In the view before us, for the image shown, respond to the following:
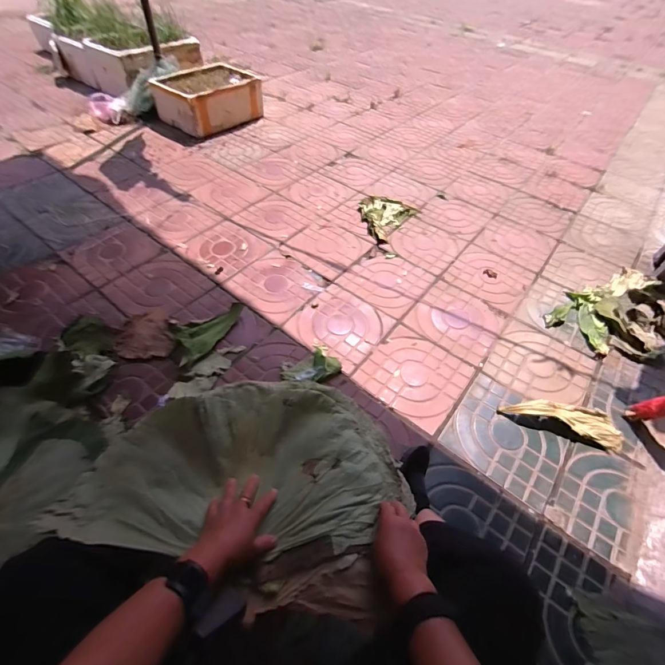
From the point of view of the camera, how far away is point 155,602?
355 millimetres

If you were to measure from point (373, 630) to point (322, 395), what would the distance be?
1.161 ft

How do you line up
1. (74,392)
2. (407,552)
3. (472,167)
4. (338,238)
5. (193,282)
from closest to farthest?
(407,552) < (74,392) < (193,282) < (338,238) < (472,167)

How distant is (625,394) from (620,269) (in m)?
0.663

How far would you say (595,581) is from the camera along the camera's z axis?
0.785 meters

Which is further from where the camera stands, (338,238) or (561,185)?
(561,185)

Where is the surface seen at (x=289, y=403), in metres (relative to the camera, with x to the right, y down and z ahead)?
(-0.082, 0.134, 0.649)

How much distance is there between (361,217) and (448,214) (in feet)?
1.502

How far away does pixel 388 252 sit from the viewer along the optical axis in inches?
61.27

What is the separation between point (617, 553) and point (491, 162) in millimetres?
2151

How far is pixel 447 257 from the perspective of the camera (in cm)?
153.0

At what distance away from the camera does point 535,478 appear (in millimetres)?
924

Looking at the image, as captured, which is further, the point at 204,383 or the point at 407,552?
the point at 204,383

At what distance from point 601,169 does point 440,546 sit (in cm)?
253.4

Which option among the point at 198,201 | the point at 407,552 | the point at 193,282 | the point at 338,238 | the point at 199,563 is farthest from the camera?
the point at 198,201

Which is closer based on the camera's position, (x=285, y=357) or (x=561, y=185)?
(x=285, y=357)

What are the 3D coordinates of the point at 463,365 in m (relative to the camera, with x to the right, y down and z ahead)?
(0.443, 0.111, 1.158)

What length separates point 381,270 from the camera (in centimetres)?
146.7

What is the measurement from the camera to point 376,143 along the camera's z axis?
95.31 inches

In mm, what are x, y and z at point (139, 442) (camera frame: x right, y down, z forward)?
(-355, 202, 631)

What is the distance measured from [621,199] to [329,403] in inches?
85.12

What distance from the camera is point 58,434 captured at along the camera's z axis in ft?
3.236

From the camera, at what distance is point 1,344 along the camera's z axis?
124.8 centimetres
